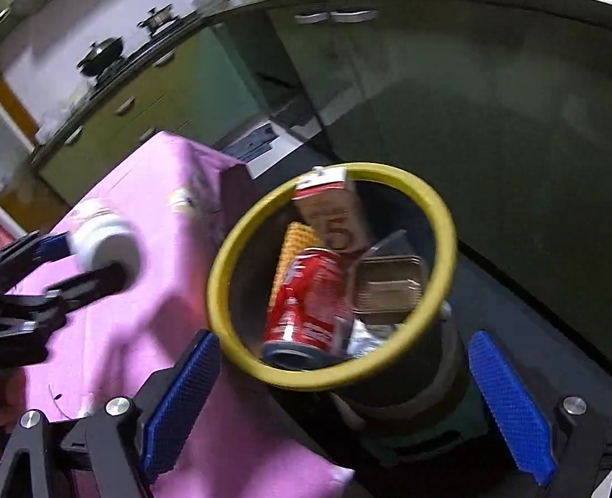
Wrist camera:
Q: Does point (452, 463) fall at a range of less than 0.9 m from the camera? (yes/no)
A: yes
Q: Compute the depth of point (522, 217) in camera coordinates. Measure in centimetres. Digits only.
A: 56.3
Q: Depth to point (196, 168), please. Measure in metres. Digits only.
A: 0.476
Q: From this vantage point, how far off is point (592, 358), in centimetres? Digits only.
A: 60.6
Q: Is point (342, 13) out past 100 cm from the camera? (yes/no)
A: no
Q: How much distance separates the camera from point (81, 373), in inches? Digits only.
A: 10.9
